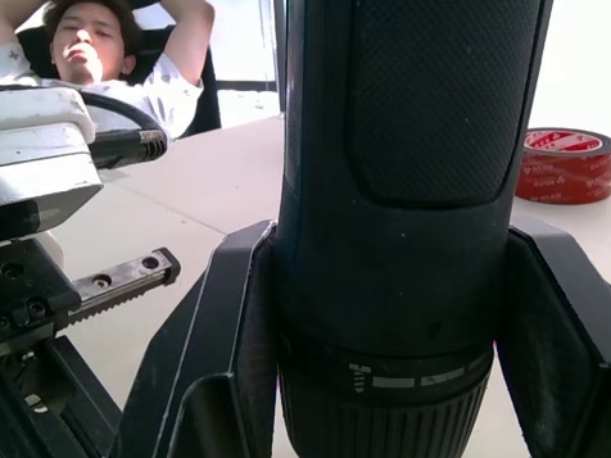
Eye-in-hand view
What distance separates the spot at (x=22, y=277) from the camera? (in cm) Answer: That's 14.6 cm.
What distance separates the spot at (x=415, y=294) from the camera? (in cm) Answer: That's 7.2 cm.
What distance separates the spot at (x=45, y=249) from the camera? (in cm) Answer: That's 15.6 cm.
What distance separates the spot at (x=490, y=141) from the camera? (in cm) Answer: That's 6.6 cm.
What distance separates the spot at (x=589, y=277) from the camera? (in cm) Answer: That's 6.9 cm.
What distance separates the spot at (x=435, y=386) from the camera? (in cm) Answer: That's 7.9 cm.
